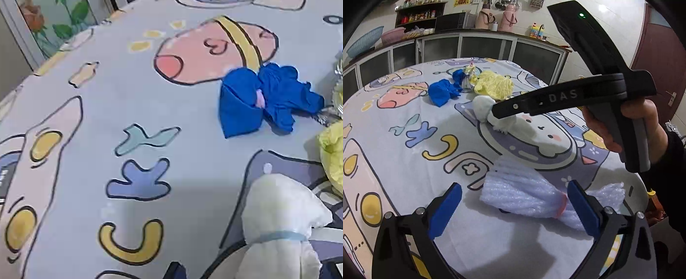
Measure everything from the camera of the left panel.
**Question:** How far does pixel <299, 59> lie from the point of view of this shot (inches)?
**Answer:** From the viewpoint of this photo, pixel <299, 59> is 10.9 in away.

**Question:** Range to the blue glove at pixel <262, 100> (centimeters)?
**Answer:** Relative to the camera, the blue glove at pixel <262, 100> sits at a depth of 21.5 cm.

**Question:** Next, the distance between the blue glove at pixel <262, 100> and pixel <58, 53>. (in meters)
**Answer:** A string stretched from the blue glove at pixel <262, 100> to pixel <58, 53> would measure 0.434 m.

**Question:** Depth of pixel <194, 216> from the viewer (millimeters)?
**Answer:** Pixel <194, 216> lies at roughly 191 mm from the camera.

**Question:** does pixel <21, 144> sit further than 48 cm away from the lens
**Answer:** no

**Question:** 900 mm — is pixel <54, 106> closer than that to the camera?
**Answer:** yes

